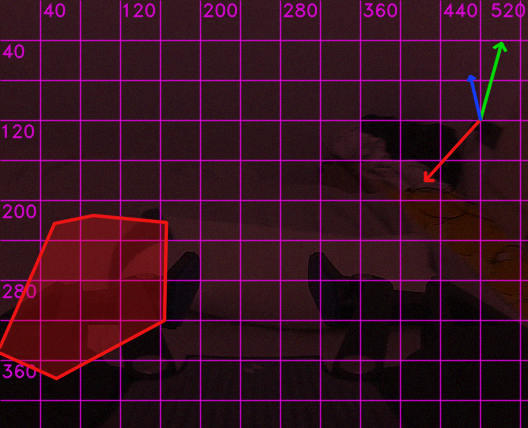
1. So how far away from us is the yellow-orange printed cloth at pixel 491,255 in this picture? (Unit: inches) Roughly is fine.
approx. 27 in
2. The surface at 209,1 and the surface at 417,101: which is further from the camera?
the surface at 417,101
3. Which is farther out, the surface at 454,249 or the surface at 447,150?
the surface at 447,150
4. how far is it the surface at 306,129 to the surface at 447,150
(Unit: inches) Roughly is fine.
approx. 21 in
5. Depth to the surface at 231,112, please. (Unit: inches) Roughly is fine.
approx. 47 in
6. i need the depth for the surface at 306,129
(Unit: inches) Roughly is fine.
approx. 49 in
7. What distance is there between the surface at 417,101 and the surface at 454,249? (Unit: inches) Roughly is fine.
approx. 29 in
